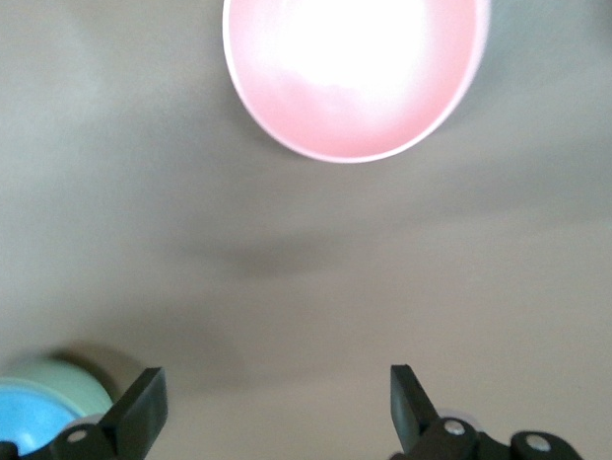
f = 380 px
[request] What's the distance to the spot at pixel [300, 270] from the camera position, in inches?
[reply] 12.5 inches
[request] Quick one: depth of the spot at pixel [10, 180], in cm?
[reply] 31.1 centimetres
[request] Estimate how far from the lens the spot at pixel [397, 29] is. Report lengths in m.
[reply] 0.225 metres
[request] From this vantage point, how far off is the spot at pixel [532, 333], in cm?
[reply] 32.0 centimetres
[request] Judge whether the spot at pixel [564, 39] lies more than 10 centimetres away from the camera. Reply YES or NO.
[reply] YES
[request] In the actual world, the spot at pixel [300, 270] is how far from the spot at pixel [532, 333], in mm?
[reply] 204 millimetres
